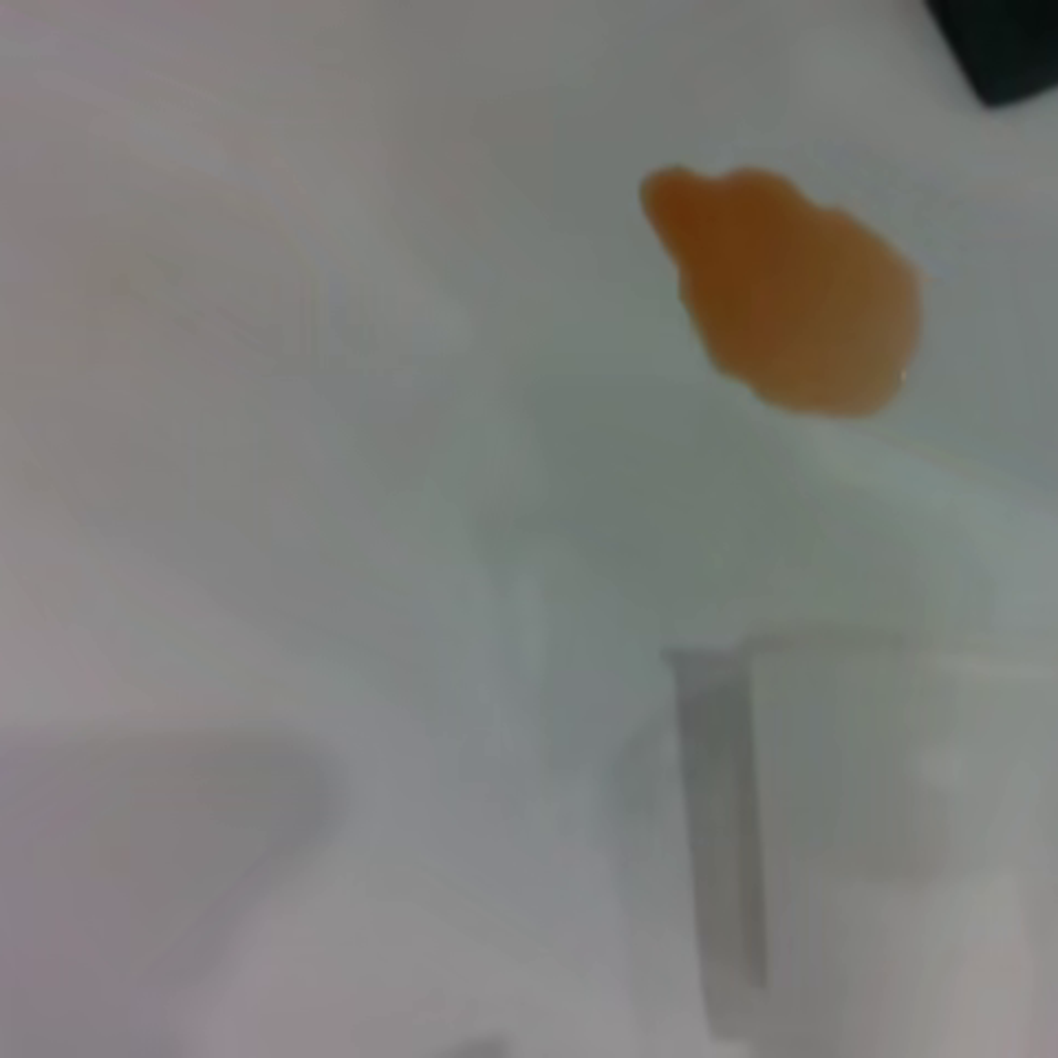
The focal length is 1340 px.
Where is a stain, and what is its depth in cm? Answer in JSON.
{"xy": [799, 298], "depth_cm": 35.4}
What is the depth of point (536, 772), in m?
0.299
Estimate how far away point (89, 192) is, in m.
0.320
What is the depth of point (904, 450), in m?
0.346
